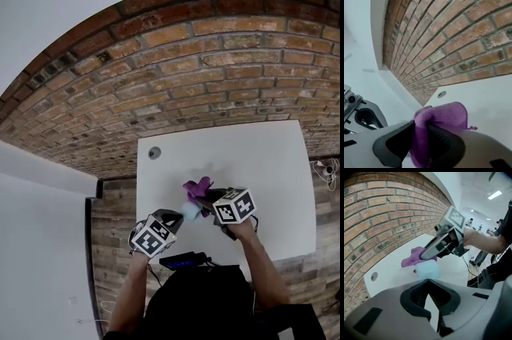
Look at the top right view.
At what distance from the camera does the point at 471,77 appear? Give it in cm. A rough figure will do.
33 centimetres
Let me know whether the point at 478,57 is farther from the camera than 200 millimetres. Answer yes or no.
yes
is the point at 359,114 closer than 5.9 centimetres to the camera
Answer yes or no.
no
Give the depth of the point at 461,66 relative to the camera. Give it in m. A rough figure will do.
0.34 metres
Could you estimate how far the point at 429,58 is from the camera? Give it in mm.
427 millimetres
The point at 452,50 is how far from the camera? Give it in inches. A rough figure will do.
12 inches
